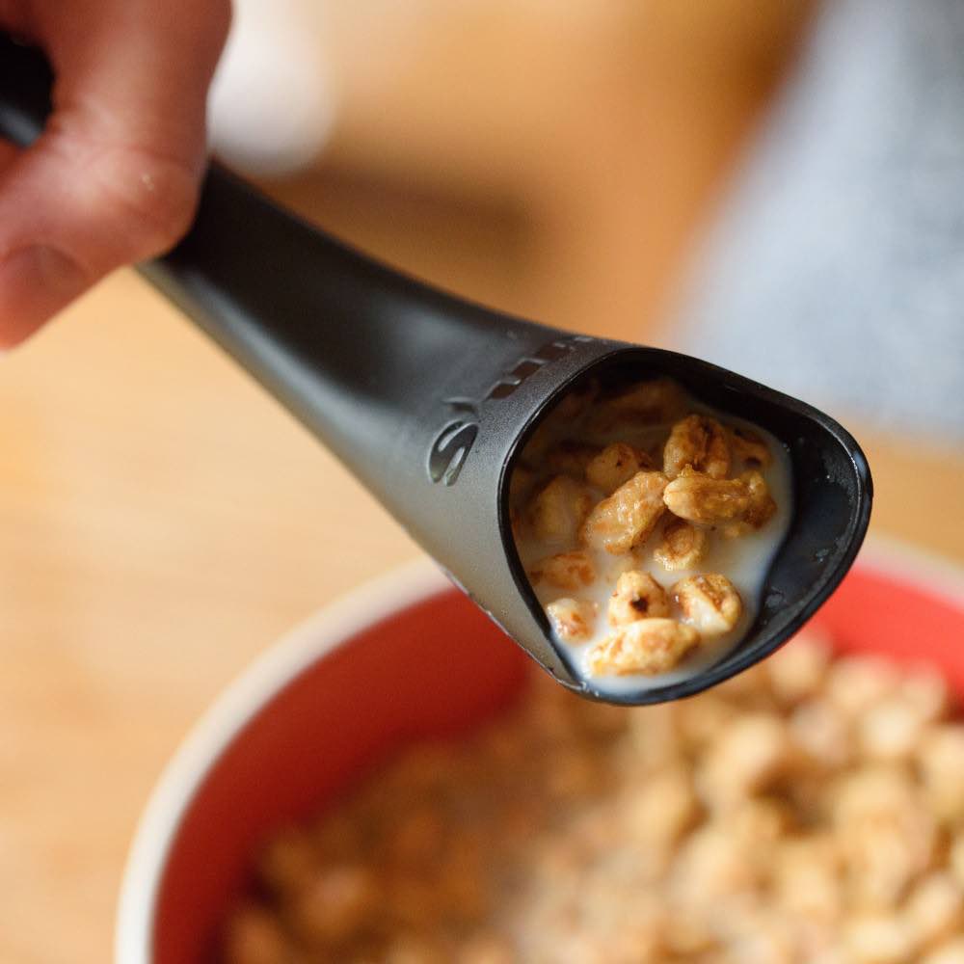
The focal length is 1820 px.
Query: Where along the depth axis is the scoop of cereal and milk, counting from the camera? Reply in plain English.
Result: In camera coordinates, the scoop of cereal and milk has a depth of 21 cm.
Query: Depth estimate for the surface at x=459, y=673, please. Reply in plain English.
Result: The estimated depth of the surface at x=459, y=673 from the camera is 32 cm.
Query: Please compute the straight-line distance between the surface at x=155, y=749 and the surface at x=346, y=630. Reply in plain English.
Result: The straight-line distance between the surface at x=155, y=749 and the surface at x=346, y=630 is 4 cm.
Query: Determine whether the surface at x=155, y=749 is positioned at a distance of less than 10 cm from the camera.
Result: No
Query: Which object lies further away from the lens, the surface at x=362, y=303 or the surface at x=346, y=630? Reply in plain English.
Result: As for the surface at x=362, y=303 and the surface at x=346, y=630, the farther away is the surface at x=346, y=630.
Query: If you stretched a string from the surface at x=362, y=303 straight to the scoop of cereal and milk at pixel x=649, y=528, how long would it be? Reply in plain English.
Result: A straight line from the surface at x=362, y=303 to the scoop of cereal and milk at pixel x=649, y=528 would be 5 cm long.
